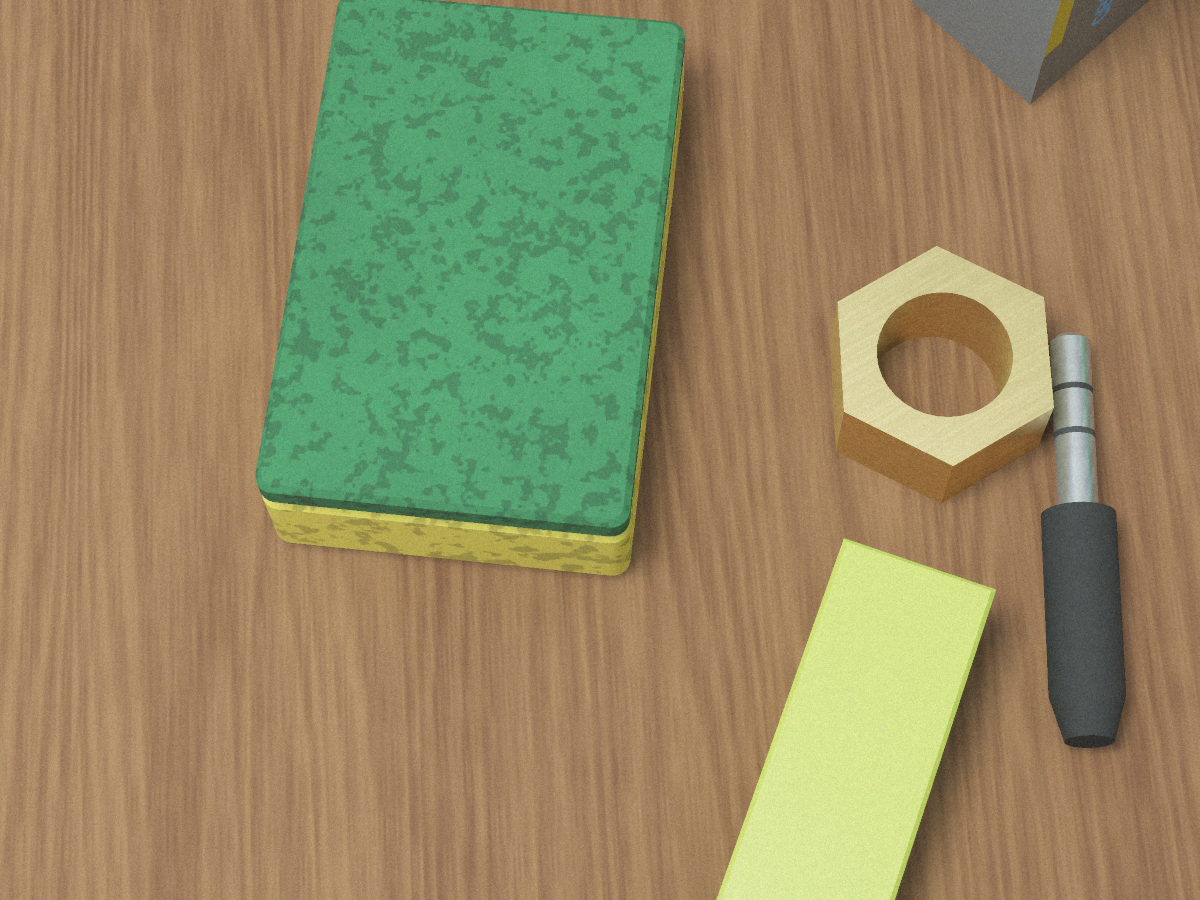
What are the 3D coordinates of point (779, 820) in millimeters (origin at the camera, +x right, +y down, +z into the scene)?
(26, 53, 354)

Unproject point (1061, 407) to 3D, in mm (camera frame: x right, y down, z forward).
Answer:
(72, -7, 389)

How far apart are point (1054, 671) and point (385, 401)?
0.108 meters

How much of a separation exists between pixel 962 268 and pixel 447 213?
0.081 m

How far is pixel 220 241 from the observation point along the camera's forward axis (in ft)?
1.348

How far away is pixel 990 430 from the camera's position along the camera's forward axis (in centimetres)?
37.8

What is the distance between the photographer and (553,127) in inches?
15.31

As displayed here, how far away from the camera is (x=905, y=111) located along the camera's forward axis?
0.418 m

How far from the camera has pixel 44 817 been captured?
376 millimetres

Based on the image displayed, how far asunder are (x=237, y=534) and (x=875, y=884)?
0.115m

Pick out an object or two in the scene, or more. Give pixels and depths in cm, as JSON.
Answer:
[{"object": "nut", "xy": [965, 319], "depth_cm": 39.4}]

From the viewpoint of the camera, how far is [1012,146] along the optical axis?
16.34 inches

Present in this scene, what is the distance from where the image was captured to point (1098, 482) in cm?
39.3

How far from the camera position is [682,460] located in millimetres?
395

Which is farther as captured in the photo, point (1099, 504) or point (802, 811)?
point (1099, 504)

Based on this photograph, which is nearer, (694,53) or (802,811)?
(802,811)

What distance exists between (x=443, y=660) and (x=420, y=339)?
1.97 inches

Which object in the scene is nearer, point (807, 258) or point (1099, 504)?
point (1099, 504)
